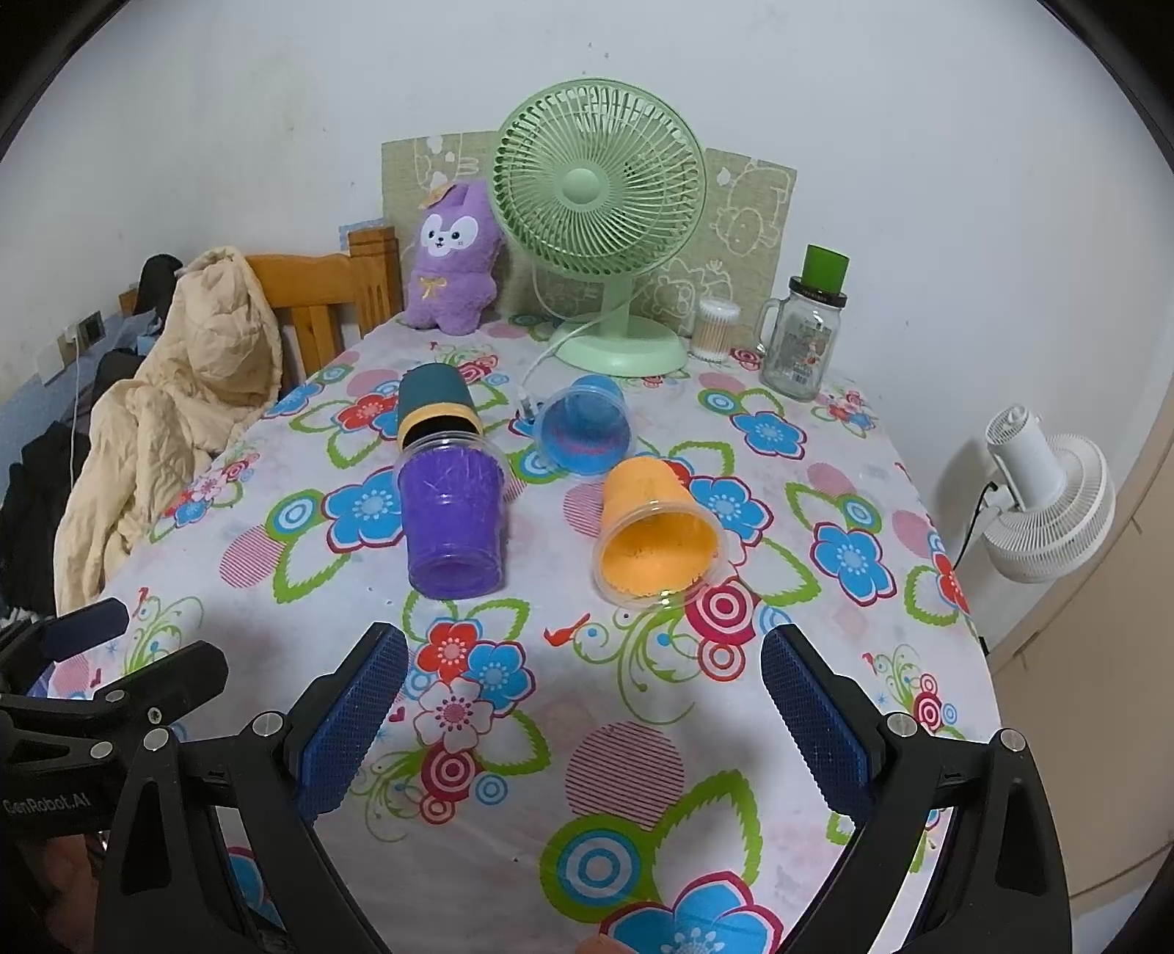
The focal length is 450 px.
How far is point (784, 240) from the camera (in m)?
0.50
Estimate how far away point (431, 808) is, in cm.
17.0
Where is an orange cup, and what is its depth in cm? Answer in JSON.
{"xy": [658, 548], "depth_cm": 27.6}
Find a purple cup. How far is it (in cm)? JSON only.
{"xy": [450, 478], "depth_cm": 24.8}
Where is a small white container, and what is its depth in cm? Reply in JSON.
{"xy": [715, 323], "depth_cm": 52.5}
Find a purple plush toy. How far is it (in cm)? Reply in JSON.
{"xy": [450, 286], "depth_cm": 52.8}
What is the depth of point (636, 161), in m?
0.32
